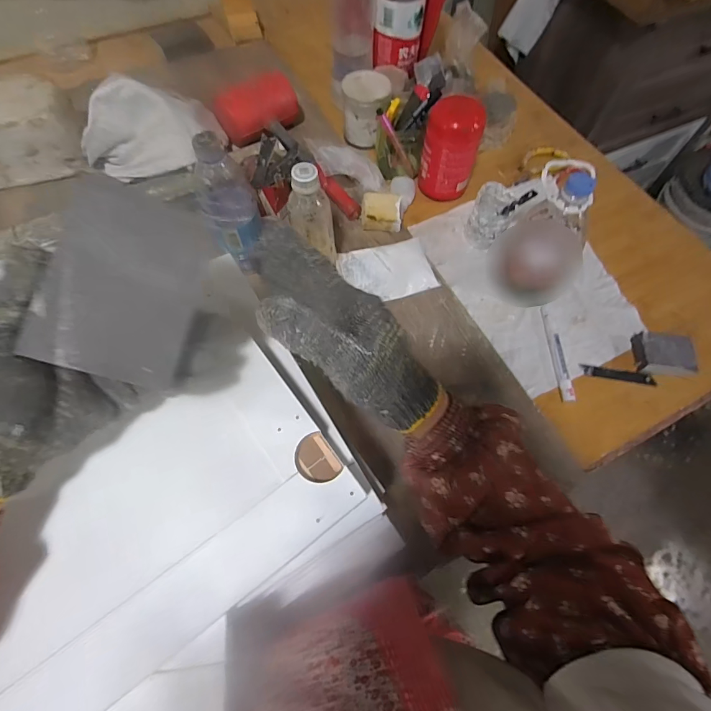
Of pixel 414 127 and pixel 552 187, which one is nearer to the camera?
pixel 552 187

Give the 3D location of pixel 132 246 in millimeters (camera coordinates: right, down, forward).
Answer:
(-116, -57, 205)

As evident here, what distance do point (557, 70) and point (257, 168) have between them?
1.151 m

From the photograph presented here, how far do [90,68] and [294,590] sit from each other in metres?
1.027

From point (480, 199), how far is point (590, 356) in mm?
282

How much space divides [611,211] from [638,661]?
0.703 m

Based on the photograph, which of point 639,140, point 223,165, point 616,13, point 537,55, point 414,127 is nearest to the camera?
point 223,165

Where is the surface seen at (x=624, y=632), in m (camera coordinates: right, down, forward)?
(0.153, 0.157, 0.224)

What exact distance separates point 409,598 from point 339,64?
83.9cm

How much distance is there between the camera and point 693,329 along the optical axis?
23.24 inches

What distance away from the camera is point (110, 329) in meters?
0.207

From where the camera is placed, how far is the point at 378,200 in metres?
0.597

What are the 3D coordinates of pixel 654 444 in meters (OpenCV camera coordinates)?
(1.088, 0.324, 1.436)

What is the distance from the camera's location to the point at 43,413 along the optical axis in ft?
0.704

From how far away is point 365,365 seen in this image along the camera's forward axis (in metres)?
0.234

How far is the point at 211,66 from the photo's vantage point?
79.8cm

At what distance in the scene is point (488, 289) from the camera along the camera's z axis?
596 millimetres

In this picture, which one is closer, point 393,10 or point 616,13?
point 393,10

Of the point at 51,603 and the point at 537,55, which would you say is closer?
the point at 51,603

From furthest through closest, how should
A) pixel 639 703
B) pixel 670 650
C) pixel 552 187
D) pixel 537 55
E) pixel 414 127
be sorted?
pixel 537 55
pixel 414 127
pixel 552 187
pixel 670 650
pixel 639 703

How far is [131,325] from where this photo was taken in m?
0.212

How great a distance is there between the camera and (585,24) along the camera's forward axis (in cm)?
108.7

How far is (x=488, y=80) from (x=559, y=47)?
63.6 centimetres
